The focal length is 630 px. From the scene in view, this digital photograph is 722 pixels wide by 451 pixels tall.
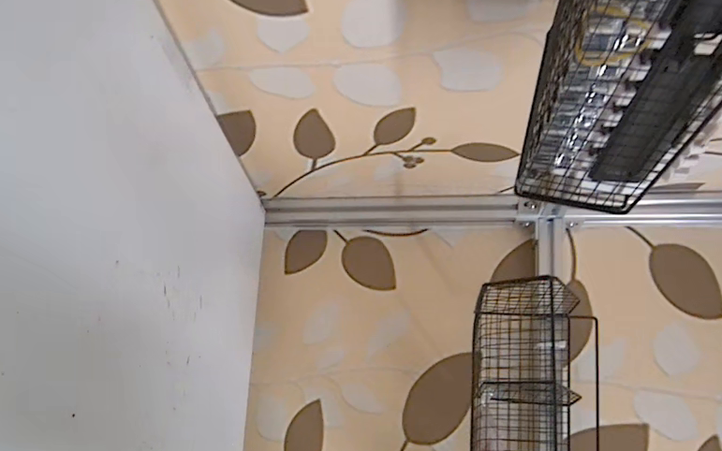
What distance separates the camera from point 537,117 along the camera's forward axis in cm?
52.8

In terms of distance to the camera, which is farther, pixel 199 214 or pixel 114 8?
pixel 199 214

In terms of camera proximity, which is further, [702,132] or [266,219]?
[266,219]

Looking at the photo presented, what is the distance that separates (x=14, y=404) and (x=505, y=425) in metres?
0.617

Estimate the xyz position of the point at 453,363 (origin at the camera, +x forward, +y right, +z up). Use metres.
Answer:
(0.912, 0.127, -0.190)

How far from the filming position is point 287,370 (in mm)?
926

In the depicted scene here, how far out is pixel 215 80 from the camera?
2.382ft

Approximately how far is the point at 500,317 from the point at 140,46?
22.02 inches

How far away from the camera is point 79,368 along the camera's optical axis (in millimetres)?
413

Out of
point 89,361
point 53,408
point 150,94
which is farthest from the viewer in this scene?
point 150,94

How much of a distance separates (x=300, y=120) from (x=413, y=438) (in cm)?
43.5

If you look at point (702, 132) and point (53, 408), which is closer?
point (53, 408)

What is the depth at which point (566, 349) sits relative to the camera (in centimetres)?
86.2

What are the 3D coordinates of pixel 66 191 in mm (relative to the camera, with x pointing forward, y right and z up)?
(410, -202, 22)

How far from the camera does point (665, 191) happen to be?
94.4cm

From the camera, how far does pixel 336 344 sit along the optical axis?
3.073ft

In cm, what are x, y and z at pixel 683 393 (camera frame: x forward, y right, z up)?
(87.1, 40.9, -21.2)

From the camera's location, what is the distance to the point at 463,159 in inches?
34.66

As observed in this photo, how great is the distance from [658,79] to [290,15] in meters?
0.338

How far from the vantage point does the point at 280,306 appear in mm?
963

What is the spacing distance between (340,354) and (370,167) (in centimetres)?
25.7

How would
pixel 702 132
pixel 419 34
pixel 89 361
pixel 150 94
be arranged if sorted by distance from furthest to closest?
pixel 419 34 → pixel 150 94 → pixel 702 132 → pixel 89 361

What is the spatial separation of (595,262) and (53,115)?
76.1 cm
